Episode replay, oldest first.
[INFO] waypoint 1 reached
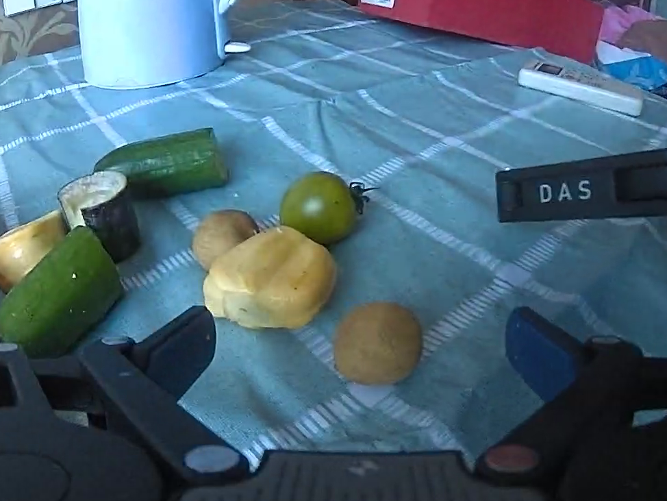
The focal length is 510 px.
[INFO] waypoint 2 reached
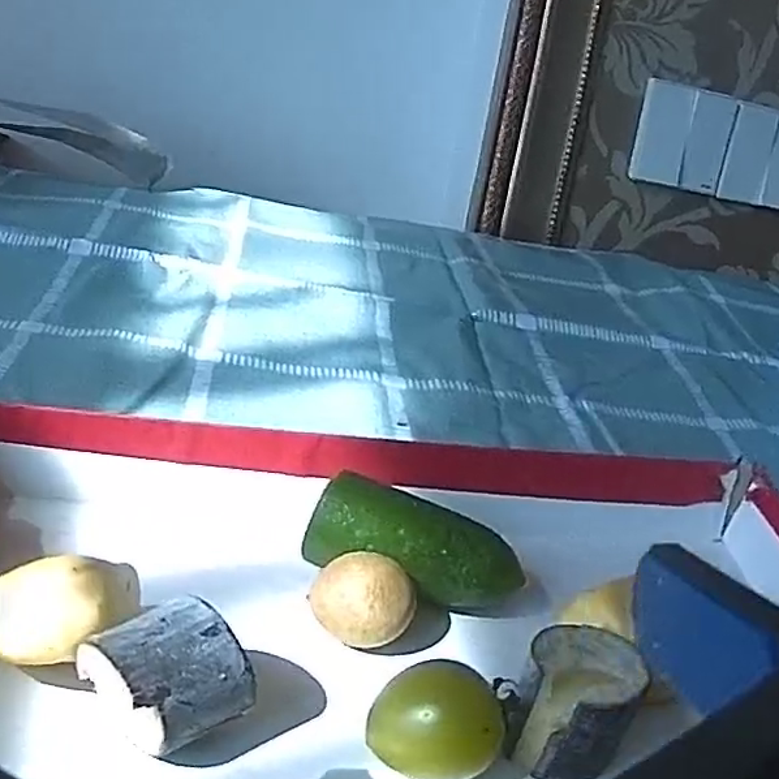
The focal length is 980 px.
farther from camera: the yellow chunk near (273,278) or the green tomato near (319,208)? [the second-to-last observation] The green tomato
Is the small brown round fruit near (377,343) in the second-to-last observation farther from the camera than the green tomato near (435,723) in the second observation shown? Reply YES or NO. NO
